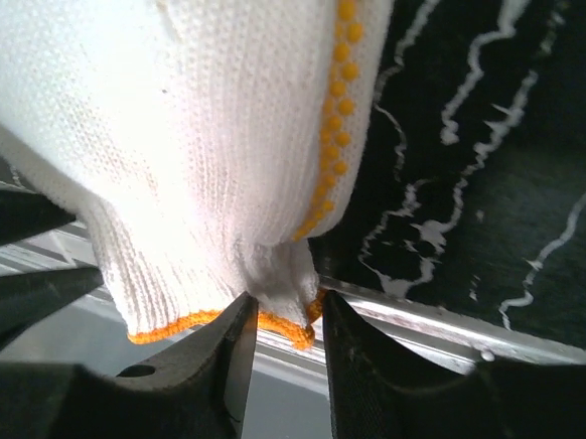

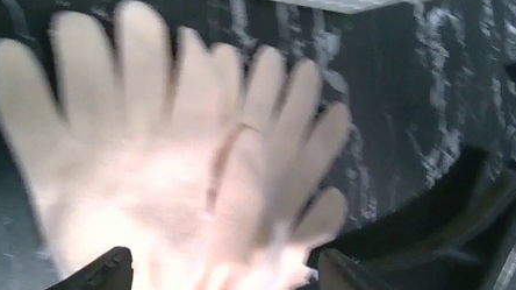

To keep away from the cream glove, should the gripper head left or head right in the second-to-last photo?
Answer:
Right
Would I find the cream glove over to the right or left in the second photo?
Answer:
Left
